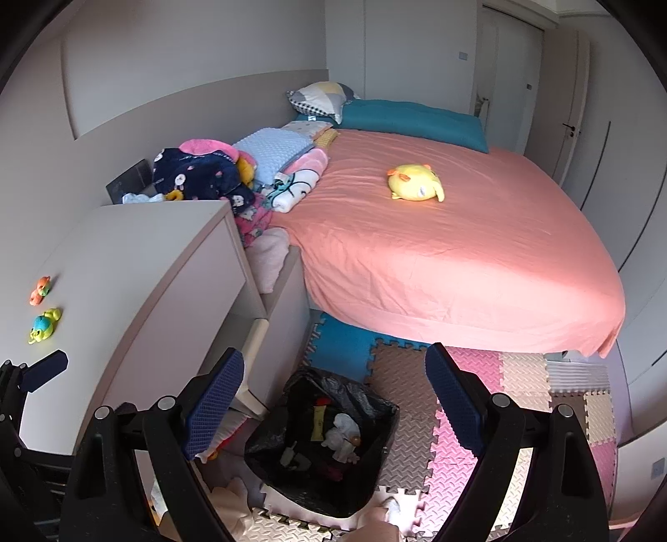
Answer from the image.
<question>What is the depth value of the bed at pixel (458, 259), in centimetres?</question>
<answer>~70.2 cm</answer>
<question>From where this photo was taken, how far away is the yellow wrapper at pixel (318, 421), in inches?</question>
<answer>~30.6 in</answer>
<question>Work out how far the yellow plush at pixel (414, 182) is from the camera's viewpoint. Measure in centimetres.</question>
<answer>~83.4 cm</answer>
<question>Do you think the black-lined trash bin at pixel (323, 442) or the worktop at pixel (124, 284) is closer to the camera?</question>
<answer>the worktop</answer>
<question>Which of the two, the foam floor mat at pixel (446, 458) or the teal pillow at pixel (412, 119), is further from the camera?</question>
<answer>the teal pillow</answer>
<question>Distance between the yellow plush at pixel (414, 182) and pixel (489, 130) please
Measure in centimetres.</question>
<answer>~352.1 cm</answer>
